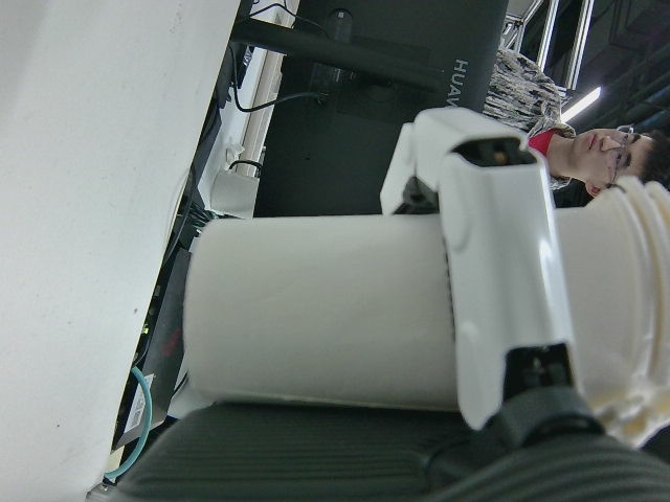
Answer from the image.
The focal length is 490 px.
In terms of distance to the camera, which is greater: the white cup seen at <326, 315> or point <295, 92>?
1. point <295, 92>
2. the white cup seen at <326, 315>
1

Depth of point <634, 417> from the viewer?
1. 0.208m
2. 0.101m
2

Given point <245, 252> and point <40, 460>, return the one closer to the camera.
1. point <245, 252>
2. point <40, 460>
1

